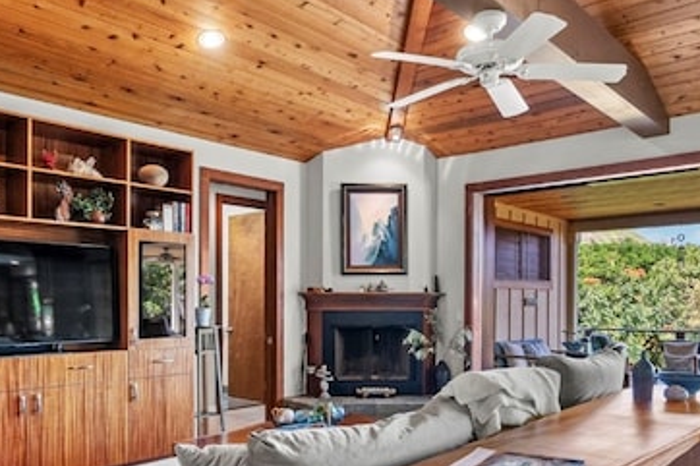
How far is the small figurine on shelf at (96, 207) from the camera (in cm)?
417.2
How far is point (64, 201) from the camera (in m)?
4.033
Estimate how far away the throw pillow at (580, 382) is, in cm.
265.6
